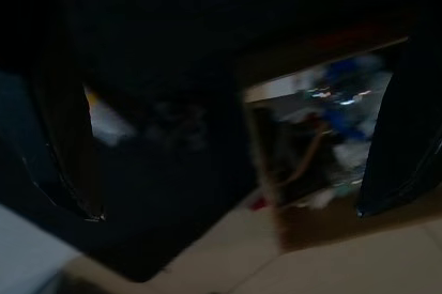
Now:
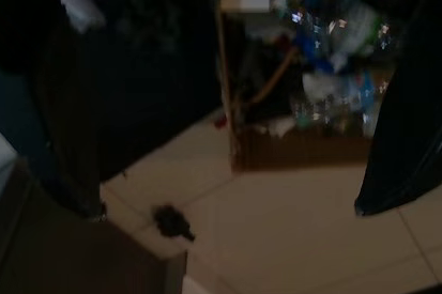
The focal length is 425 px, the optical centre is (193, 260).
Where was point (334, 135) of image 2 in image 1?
hidden
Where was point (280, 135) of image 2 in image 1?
[322, 206]
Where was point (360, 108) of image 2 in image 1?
hidden
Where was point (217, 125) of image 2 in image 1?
[253, 208]
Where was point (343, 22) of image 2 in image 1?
[367, 91]
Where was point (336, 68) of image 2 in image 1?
[367, 135]
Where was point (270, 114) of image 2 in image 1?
[308, 189]
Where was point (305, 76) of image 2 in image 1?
[338, 147]
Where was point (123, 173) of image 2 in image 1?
[164, 270]
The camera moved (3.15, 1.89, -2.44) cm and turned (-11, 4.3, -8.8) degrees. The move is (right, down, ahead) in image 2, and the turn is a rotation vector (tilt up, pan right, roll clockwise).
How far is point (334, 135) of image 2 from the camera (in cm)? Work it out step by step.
Same point in image 1: hidden, so can't triangulate
Depth by eye ≈ 65.2 cm
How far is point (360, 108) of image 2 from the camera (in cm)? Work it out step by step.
Same point in image 1: hidden, so can't triangulate
Depth by eye ≈ 58.0 cm
